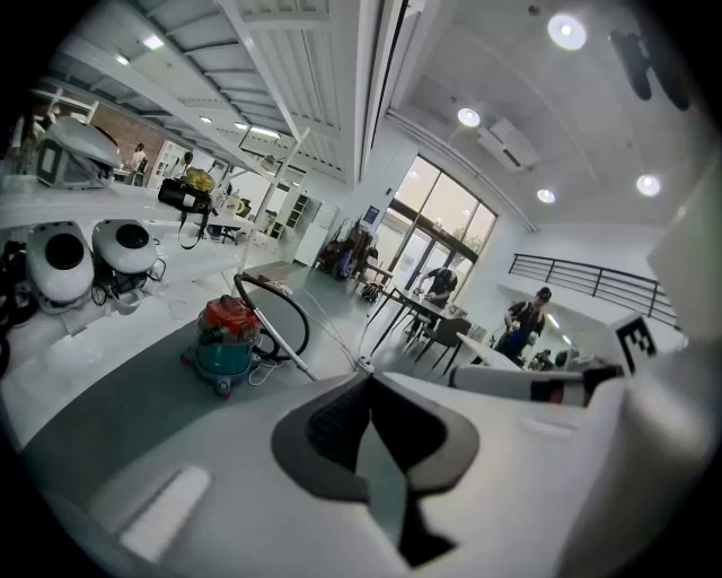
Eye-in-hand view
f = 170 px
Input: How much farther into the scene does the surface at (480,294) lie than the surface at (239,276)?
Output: 449 cm
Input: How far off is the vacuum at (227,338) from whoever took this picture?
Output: 61 cm
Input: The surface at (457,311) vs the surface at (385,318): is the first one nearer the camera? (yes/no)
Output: no
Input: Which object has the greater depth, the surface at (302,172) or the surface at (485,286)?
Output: the surface at (485,286)
